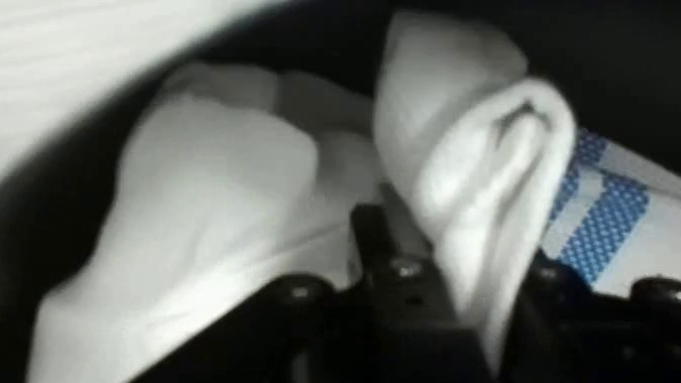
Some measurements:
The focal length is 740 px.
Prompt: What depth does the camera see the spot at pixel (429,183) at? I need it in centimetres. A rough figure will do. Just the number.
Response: 14

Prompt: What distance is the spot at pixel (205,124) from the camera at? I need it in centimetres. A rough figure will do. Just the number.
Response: 17

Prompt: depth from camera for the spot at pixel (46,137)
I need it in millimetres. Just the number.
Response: 184

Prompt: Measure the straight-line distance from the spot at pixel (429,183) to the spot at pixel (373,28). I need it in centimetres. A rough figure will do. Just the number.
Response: 5

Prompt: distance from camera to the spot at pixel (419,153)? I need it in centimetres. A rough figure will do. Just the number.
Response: 15

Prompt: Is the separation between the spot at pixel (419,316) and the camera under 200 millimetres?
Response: yes

